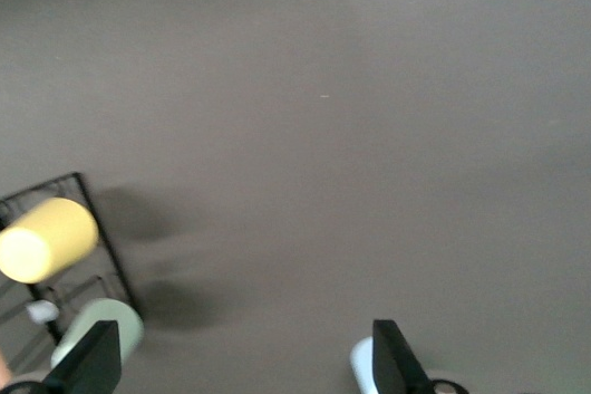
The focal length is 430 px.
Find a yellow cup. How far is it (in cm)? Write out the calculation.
Pixel: (54, 237)
Opposite edges: (1, 270), (89, 212)
Apparent size = sqrt((89 - 1)**2 + (270 - 212)**2) = 105 px
Actual size ~ 10.9 cm
Distance = focal length * actual size / apparent size = 430 * 10.9 / 105 = 44.6 cm
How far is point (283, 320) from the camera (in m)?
0.60
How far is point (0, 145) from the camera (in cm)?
55.6
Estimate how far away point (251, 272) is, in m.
0.59
